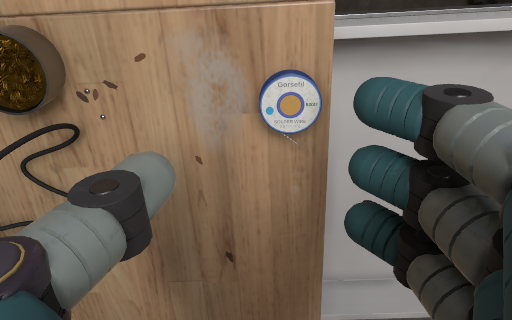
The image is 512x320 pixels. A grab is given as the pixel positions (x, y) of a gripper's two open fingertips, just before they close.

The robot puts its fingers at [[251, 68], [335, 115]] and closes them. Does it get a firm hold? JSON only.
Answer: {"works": true}

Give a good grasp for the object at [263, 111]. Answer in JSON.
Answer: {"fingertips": [[248, 110], [331, 90]]}

